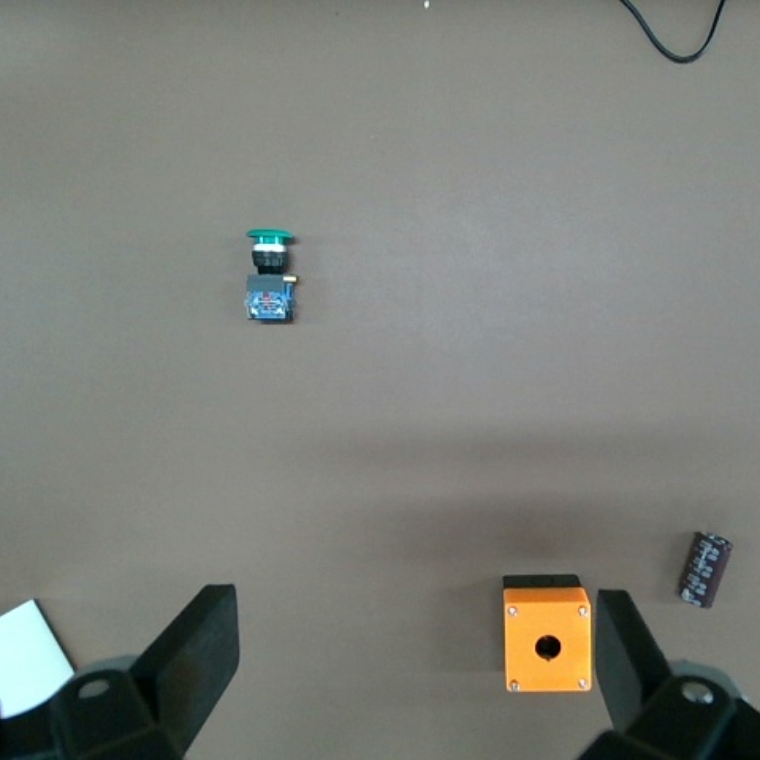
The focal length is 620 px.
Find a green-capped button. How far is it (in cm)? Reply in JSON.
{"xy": [273, 279], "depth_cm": 52.9}
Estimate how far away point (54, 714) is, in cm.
10.1
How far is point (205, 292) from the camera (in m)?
0.561
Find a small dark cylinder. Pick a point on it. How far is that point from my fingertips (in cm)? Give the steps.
Where the fingertips would meet: at (422, 605), depth ≈ 16.4 cm
Small dark cylinder: at (705, 569), depth ≈ 54.3 cm
Ahead = object depth - fingertip depth = 54.3 - 16.4 = 37.9 cm
Right of the fingertips ≈ 22.6 cm
Down from the fingertips ≈ 10.7 cm
Distance = sqrt(ahead^2 + right^2 + down^2) = sqrt(37.9^2 + 22.6^2 + 10.7^2) = 45.4 cm
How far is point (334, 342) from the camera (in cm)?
56.1
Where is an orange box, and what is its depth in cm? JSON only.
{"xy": [547, 640], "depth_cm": 53.3}
